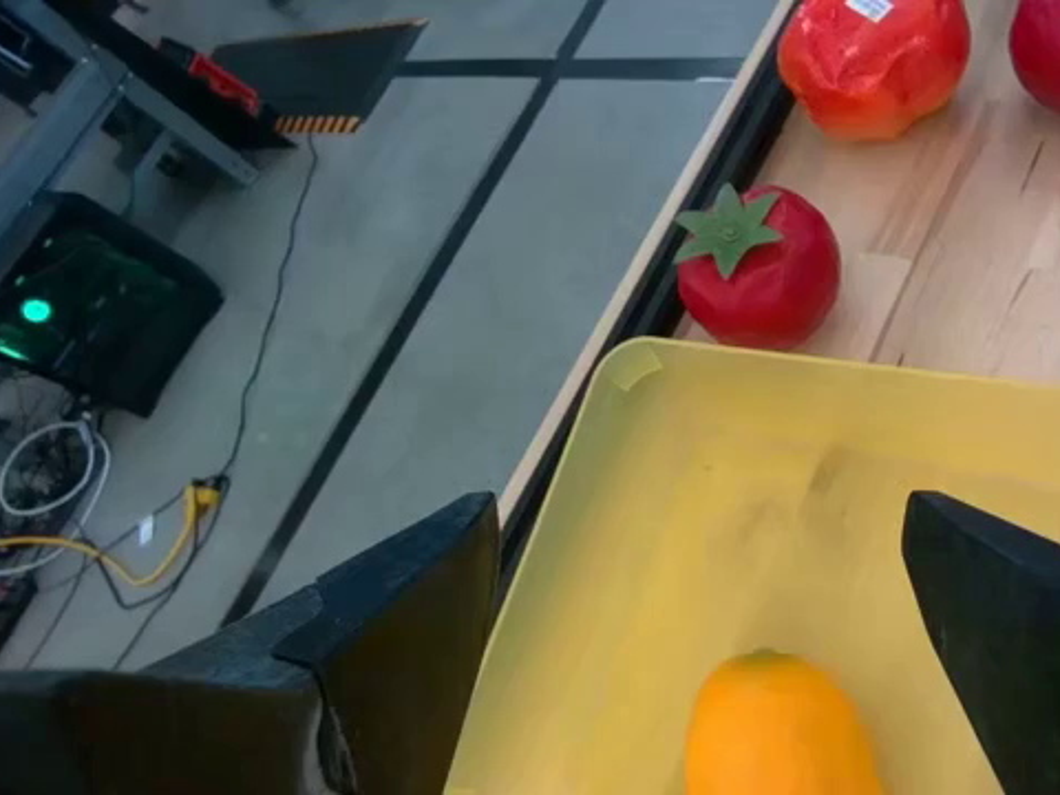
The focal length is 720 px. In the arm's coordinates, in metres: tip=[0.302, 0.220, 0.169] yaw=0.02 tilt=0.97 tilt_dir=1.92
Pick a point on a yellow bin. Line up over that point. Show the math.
Yellow bin: at (851, 478)
Spot straight below the gripper: (887, 699)
Offset right in the image ≈ 0.002 m
Offset up in the image ≈ 0.080 m
Image right, in the arm's axes = (cos(yaw), sin(yaw)) = (cos(0.02), sin(0.02)) = (1.000, 0.020)
Image up, in the arm's axes = (-sin(yaw), cos(yaw)) = (-0.020, 1.000)
Move = offset right · image right + offset up · image up = 0.002 · (1.000, 0.020) + 0.080 · (-0.020, 1.000) = (0.000, 0.080) m
New position = tip + move = (0.302, 0.220) + (0.000, 0.080) = (0.302, 0.300) m
Length of the move = √(0.000² + 0.080²) = 0.080 m
Already lined up (within 0.02 m)? 0.080 ≥ 0.02, so no
